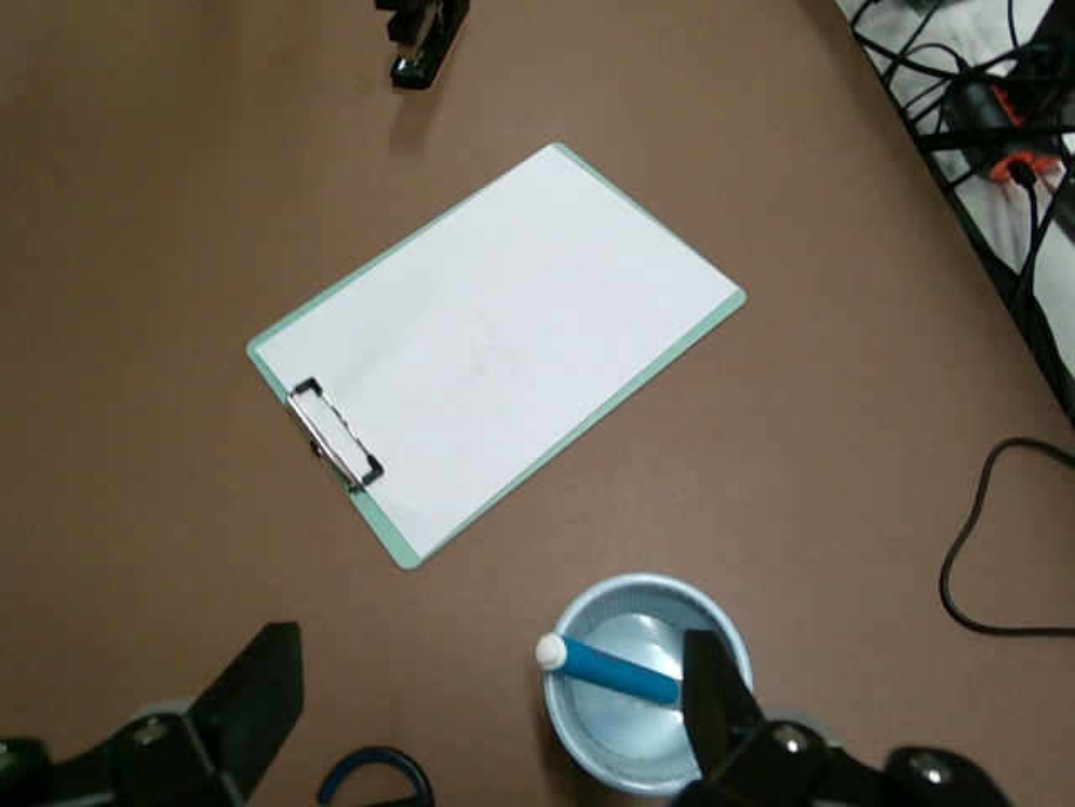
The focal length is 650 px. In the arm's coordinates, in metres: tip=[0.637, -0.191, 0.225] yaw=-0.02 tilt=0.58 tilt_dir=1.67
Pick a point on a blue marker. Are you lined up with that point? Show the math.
Blue marker: at (565, 656)
Where the gripper would land: (539, 677)
Error right in the image ≈ 0.012 m
Error up in the image ≈ 0.007 m
Image right, in the arm's axes = (cos(yaw), sin(yaw)) = (cos(-0.02), sin(-0.02)) = (1.000, -0.020)
Image up, in the arm's axes = (-sin(yaw), cos(yaw)) = (0.020, 1.000)
Move = error right × image right + error up × image up = 0.012 × (1.000, -0.020) + 0.007 × (0.020, 1.000) = (0.012, 0.007) m
New position = tip + move = (0.637, -0.191) + (0.012, 0.007) = (0.649, -0.184) m
Length of the move = √(0.012² + 0.007²) = 0.014 m
Lined up (within 0.02 m)? 0.014 < 0.02, so yes
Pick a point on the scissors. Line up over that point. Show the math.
Scissors: at (378, 755)
Where the gripper would land: (539, 677)
Error right in the image ≈ -0.097 m
Error up in the image ≈ -0.033 m
Image right, in the arm's axes = (cos(yaw), sin(yaw)) = (cos(-0.02), sin(-0.02)) = (1.000, -0.020)
Image up, in the arm's axes = (-sin(yaw), cos(yaw)) = (0.020, 1.000)
Move = error right × image right + error up × image up = -0.097 × (1.000, -0.020) + (-0.033) × (0.020, 1.000) = (-0.098, -0.031) m
New position = tip + move = (0.637, -0.191) + (-0.098, -0.031) = (0.539, -0.222) m
Length of the move = √((-0.098)² + (-0.031)²) = 0.103 m
Lined up to begin with (within 0.02 m)? 0.103 ≥ 0.02, so no
